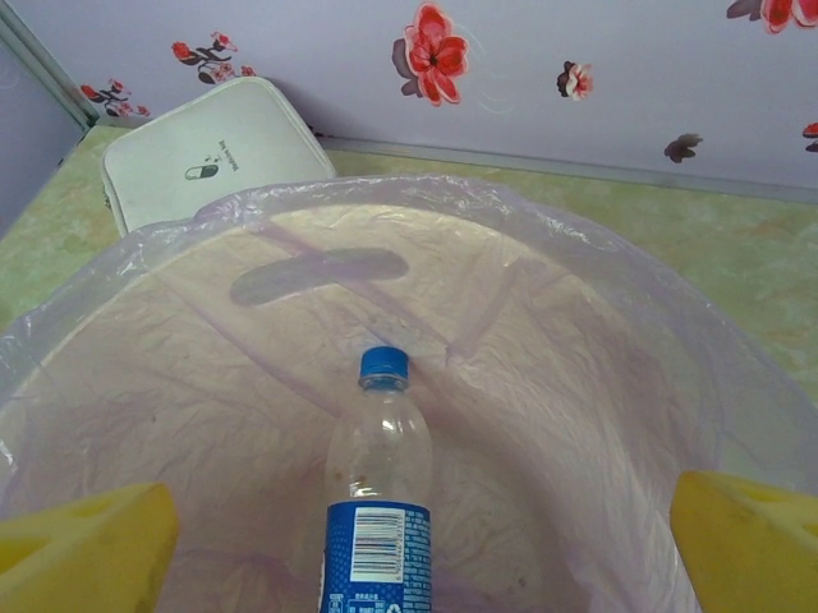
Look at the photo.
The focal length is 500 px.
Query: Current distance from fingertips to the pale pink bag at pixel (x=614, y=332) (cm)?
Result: 11.9 centimeters
